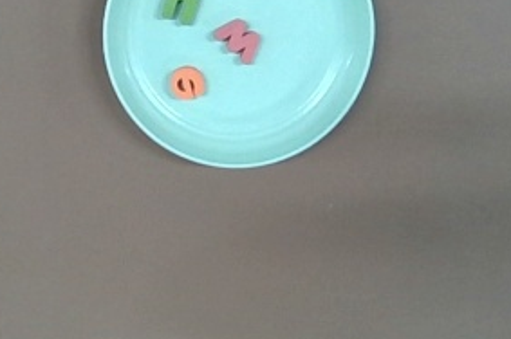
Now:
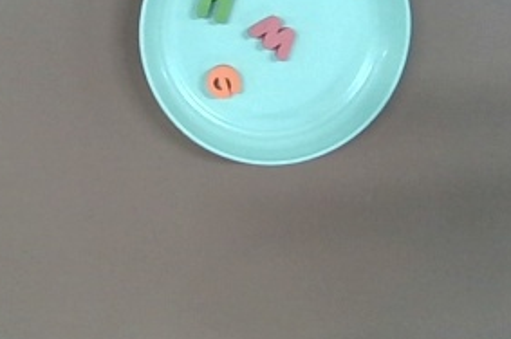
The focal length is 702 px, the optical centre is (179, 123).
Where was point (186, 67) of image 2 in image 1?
[151, 67]
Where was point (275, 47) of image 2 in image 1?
[239, 51]
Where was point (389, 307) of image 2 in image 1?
[348, 315]
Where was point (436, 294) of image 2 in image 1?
[396, 304]
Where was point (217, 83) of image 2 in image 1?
[181, 85]
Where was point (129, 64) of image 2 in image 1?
[94, 61]
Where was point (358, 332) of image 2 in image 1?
out of view
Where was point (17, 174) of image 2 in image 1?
out of view
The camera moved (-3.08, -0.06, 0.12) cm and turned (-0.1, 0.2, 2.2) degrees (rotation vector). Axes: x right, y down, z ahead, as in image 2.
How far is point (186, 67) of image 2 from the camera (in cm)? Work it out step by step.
Match in image 1: (151, 67)
Lens distortion: small
With the camera's turn undone = (151, 67) rotated by (0.1, -0.2, -2.2) degrees = (146, 67)
Parallax in x = 146 - 186 = -40 px
Pixels from centre = 146 - 179 = -33 px
Depth = (focal length × move right - pixels from centre × move ahead) / parallax = (702 × (-3.08) - (-33) × 0.12) / (-40) = (-2162.16 - (-3.96)) / (-40) = -2158.2 / (-40) = 54.0 cm
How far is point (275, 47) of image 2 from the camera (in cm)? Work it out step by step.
Match in image 1: (239, 51)
Lens distortion: small
With the camera's turn undone = (239, 51) rotated by (0.1, -0.2, -2.2) degrees = (234, 48)
Parallax in x = 234 - 275 = -41 px
Pixels from centre = 234 - 179 = 55 px
Depth = (focal length × move right - pixels from centre × move ahead) / parallax = (702 × (-3.08) - 55 × 0.12) / (-41) = (-2162.16 - 6.6) / (-41) = -2168.76 / (-41) = 52.9 cm
